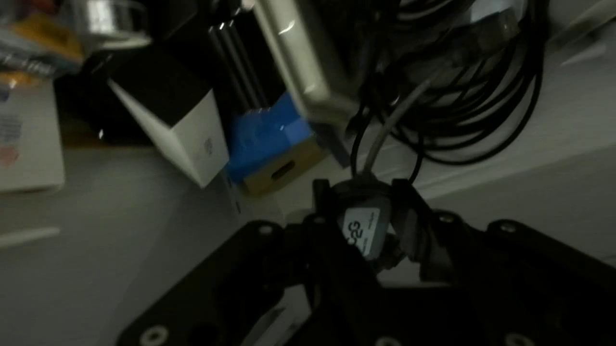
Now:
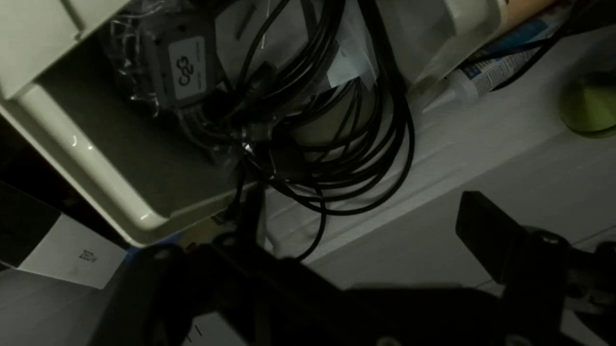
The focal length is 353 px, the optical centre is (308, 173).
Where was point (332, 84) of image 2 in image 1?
[472, 19]
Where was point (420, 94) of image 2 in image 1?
[557, 49]
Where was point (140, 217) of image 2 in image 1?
[309, 86]
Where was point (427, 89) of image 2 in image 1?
[571, 41]
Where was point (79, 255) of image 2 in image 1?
[204, 142]
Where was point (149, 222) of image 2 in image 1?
[314, 94]
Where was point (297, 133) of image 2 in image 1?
[413, 72]
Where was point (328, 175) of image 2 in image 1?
[434, 121]
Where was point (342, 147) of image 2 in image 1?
[456, 94]
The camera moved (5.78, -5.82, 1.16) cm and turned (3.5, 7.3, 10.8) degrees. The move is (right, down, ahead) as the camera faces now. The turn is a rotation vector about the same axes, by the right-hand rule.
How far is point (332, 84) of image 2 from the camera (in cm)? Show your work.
In image 1: (472, 19)
Lens distortion: small
Without the rotation = (472, 19) rotated by (-3.5, -7.3, -10.8) degrees = (390, 28)
Disparity in x = 390 − 332 = 58 px
Pixels from centre = 390 − 308 = 82 px
Depth = (focal length × move right − pixels from centre × move ahead) ÷ disparity = (353 × 5.78 − 82 × 1.16) ÷ 58 = (2040.34 − 95.12) ÷ 58 = 1945.22 ÷ 58 = 33.5 cm
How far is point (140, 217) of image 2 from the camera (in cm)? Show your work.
In image 1: (309, 86)
Lens distortion: small
Without the rotation = (309, 86) rotated by (-3.5, -7.3, -10.8) degrees = (250, 113)
Disparity in x = 250 − 140 = 110 px
Pixels from centre = 250 − 308 = -58 px
Depth = (focal length × move right − pixels from centre × move ahead) ÷ disparity = (353 × 5.78 − (-58) × 1.16) ÷ 110 = (2040.34 − (-67.28)) ÷ 110 = 2107.62 ÷ 110 = 19.2 cm
